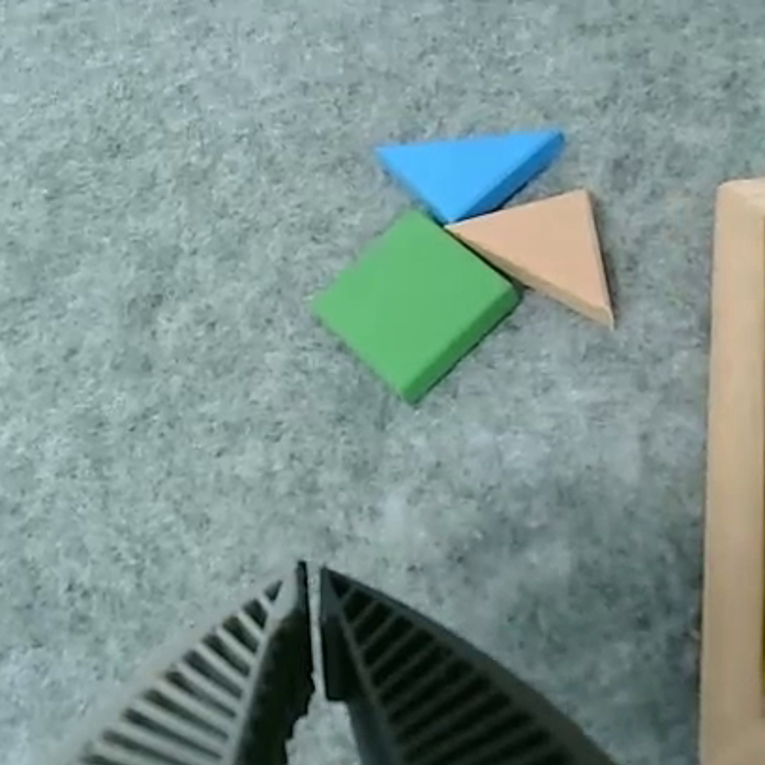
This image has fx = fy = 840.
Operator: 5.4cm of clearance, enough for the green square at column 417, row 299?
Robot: Yep
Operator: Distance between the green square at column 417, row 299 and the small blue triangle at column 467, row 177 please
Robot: Approximately 3.4cm
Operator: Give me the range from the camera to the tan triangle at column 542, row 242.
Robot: Approximately 19.0cm
